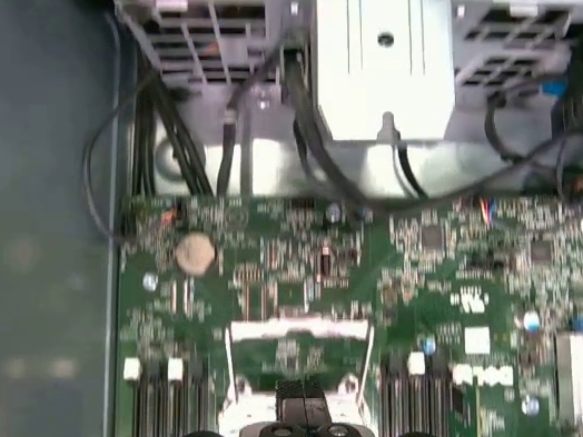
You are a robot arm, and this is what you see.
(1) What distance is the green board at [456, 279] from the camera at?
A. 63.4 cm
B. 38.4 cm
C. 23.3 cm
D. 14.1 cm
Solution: C
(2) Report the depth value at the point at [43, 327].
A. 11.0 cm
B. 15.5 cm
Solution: B
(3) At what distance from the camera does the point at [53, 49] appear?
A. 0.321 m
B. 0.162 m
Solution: B
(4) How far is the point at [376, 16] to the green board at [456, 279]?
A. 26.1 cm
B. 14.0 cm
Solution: B
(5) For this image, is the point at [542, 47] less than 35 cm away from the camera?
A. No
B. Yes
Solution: B
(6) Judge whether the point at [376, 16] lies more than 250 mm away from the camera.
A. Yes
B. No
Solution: B
